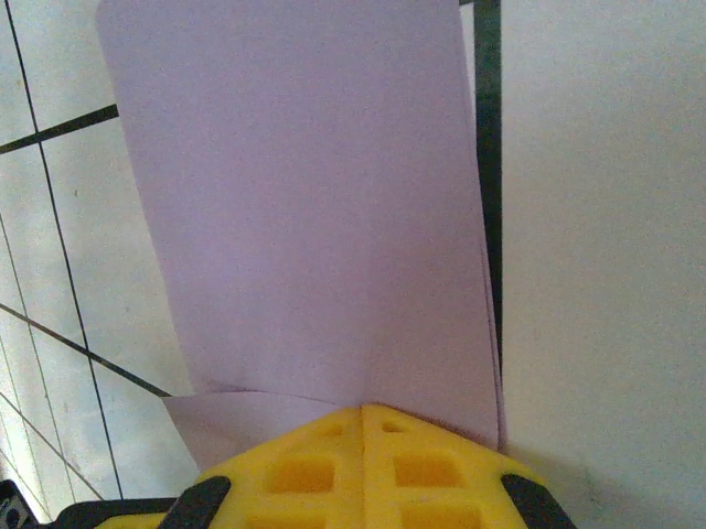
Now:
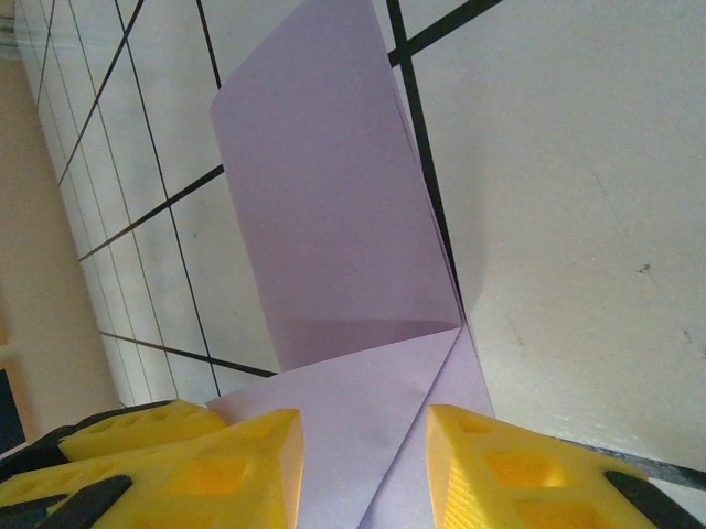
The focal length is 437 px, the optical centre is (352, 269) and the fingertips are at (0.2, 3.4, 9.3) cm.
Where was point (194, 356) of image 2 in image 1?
[68, 343]
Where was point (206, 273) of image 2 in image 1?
[89, 245]
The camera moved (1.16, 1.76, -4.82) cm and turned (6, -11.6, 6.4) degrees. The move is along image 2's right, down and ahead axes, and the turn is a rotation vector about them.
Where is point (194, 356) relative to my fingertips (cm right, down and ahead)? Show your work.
Match in image 1: (68, 343)
Lens distortion: small
Without the rotation = (68, 343) rotated by (-6, 11.6, -6.4) degrees = (186, 406)
Disparity in y = 406 − 356 = 50 px
Pixels from centre = 406 − 269 = 137 px
Depth = (focal length × move down − pixels from centre × move ahead) / disparity = (437 × 1.76 − 137 × (-4.82)) / 50 = (769.12 − (-660.34)) / 50 = 1429.46 / 50 = 28.6 cm
Right of the camera = (x − centre x) × depth / focal length = (194 − 352) × 28.6 / 437 = -10.3 cm
Down from the camera = (y − centre y) × depth / focal length = (356 − 269) × 28.6 / 437 = 5.7 cm
Offset = (right, down, depth) − fingertips = (-10.3, 5.7, 28.6) − (0.2, 3.4, 9.3) = (-10.5, 2.3, 19.3) cm
Between the fingers? no
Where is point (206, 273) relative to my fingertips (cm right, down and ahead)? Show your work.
Match in image 1: (89, 245)
Lens distortion: small
Without the rotation = (89, 245) rotated by (-6, 11.6, -6.4) degrees = (199, 313)
Disparity in y = 313 − 273 = 40 px
Pixels from centre = 313 − 269 = 44 px
Depth = (focal length × move down − pixels from centre × move ahead) / disparity = (437 × 1.76 − 44 × (-4.82)) / 40 = (769.12 − (-212.08)) / 40 = 981.2 / 40 = 24.5 cm
Right of the camera = (x − centre x) × depth / focal length = (206 − 352) × 24.5 / 437 = -8.2 cm
Down from the camera = (y − centre y) × depth / focal length = (273 − 269) × 24.5 / 437 = 0.2 cm
Offset = (right, down, depth) − fingertips = (-8.2, 0.2, 24.5) − (0.2, 3.4, 9.3) = (-8.4, -3.2, 15.2) cm
Between the fingers? no
